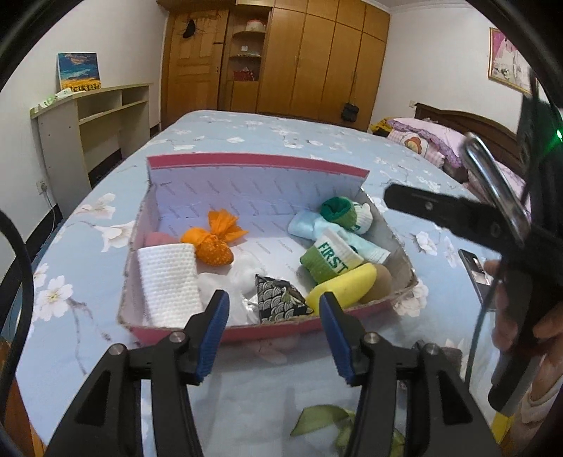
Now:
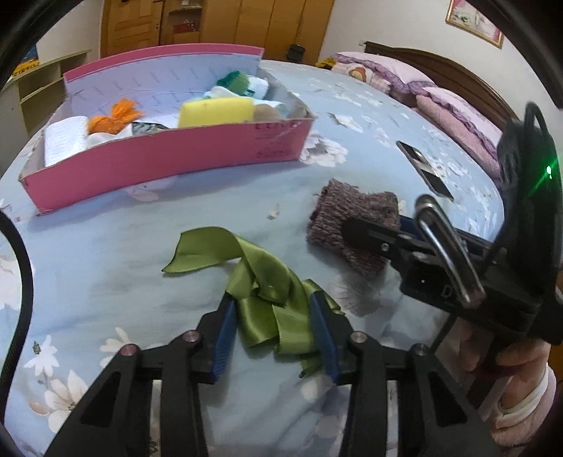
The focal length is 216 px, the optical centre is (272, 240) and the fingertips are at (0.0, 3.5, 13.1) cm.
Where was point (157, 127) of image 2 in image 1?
[288, 293]
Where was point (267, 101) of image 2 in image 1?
[376, 249]
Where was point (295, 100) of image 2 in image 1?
[398, 247]
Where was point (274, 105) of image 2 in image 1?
[384, 260]
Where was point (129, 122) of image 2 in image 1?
[233, 245]
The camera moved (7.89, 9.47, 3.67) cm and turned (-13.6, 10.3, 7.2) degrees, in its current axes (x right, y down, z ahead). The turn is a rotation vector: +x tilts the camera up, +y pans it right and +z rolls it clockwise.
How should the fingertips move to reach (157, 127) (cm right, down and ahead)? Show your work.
In image 1: (288, 293)
Lens distortion: too large to triangulate
Estimated depth ≈ 14.1 cm
Right of the camera ≈ -9.5 cm
Down from the camera ≈ -9.3 cm
From the fingertips = (right, down, depth) − fingertips = (-9.5, -9.3, 14.1) − (0.0, 3.5, 13.1) = (-9.5, -12.8, 1.0) cm
Would the fingertips close on that exact spot? no
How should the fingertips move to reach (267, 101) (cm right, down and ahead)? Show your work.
In image 1: (376, 249)
Lens distortion: too large to triangulate
Estimated depth ≈ 19.7 cm
Right of the camera ≈ -0.5 cm
Down from the camera ≈ -14.9 cm
From the fingertips = (right, down, depth) − fingertips = (-0.5, -14.9, 19.7) − (0.0, 3.5, 13.1) = (-0.5, -18.4, 6.6) cm
Would the fingertips close on that exact spot? no
